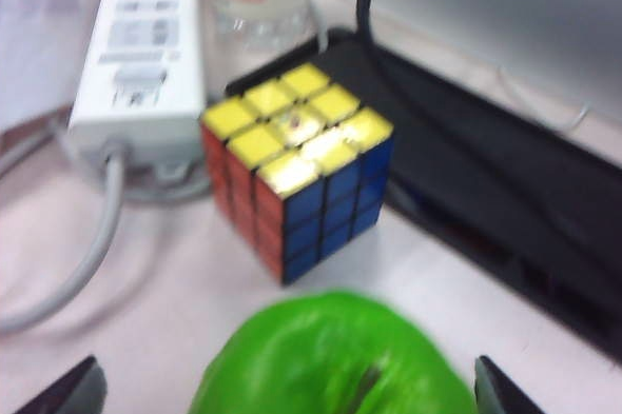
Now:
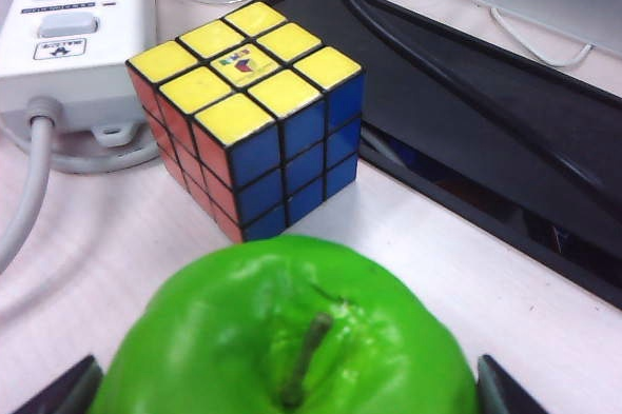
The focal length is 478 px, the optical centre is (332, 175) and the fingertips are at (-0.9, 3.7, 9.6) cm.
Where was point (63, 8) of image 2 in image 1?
[135, 59]
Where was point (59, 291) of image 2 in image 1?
[121, 311]
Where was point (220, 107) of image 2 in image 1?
[277, 164]
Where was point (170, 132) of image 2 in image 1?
[228, 180]
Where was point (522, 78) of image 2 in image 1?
[524, 138]
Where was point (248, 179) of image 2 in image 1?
[294, 225]
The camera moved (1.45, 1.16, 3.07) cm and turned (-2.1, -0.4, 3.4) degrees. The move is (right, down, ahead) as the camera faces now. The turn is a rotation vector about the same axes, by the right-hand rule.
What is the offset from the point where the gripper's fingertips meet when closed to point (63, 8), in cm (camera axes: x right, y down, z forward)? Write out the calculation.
In image 1: (135, 59)
Lens distortion: small
With the camera's turn undone = (135, 59) rotated by (2.1, 0.4, -3.4) degrees = (130, 53)
Shift in x = 130 - 63 = 67 px
Pixels from centre = 130 - 332 = -202 px
Depth = (focal length × move right - pixels from centre × move ahead) / shift = (478 × 1.45 - (-202) × 3.07) / 67 = (693.1 - (-620.14)) / 67 = 1313.24 / 67 = 19.6 cm
Right of the camera = (x - centre x) × depth / focal length = (63 - 332) × 19.6 / 478 = -11.0 cm
Down from the camera = (y - centre y) × depth / focal length = (8 - 175) × 19.6 / 478 = -6.8 cm
From the fingertips = (right, down, depth) - fingertips = (-11.0, -6.8, 19.6) - (-0.9, 3.7, 9.6) = (-10.1, -10.5, 10.0) cm
Would the fingertips close on that exact spot? no
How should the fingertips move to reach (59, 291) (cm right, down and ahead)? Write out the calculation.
In image 1: (121, 311)
Lens distortion: small
With the camera's turn undone = (121, 311) rotated by (2.1, 0.4, -3.4) degrees = (135, 304)
Shift in x = 135 - 59 = 76 px
Pixels from centre = 135 - 332 = -197 px
Depth = (focal length × move right - pixels from centre × move ahead) / shift = (478 × 1.45 - (-197) × 3.07) / 76 = (693.1 - (-604.79)) / 76 = 1297.89 / 76 = 17.1 cm
Right of the camera = (x - centre x) × depth / focal length = (59 - 332) × 17.1 / 478 = -9.8 cm
Down from the camera = (y - centre y) × depth / focal length = (291 - 175) × 17.1 / 478 = 4.1 cm
From the fingertips = (right, down, depth) - fingertips = (-9.8, 4.1, 17.1) - (-0.9, 3.7, 9.6) = (-8.9, 0.4, 7.5) cm
Would the fingertips close on that exact spot? no
